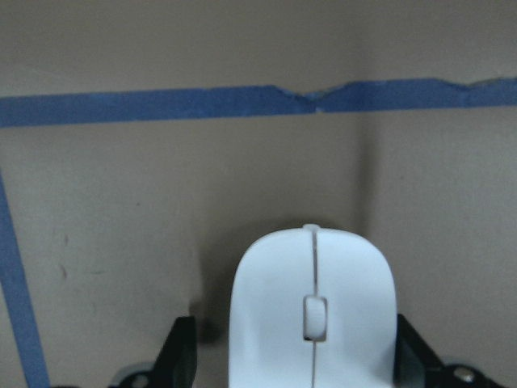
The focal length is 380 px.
tool tip to the mouse at (313, 305), distance please
(Unit: millimetres)
41
